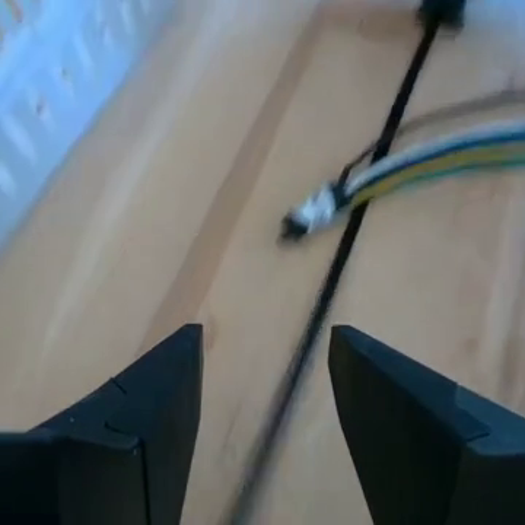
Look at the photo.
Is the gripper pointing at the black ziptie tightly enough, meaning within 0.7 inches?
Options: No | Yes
No
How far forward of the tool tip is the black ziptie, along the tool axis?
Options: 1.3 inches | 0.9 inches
1.3 inches
